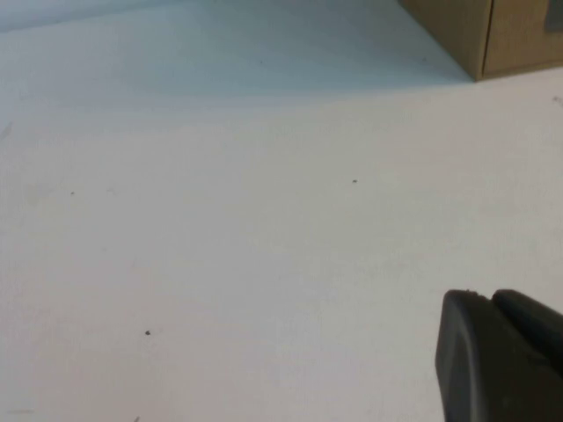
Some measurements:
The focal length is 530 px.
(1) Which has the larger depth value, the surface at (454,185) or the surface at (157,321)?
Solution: The surface at (454,185)
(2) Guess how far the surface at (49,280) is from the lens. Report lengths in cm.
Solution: Approx. 32.7 cm
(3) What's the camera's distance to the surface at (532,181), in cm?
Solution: Approx. 33.4 cm
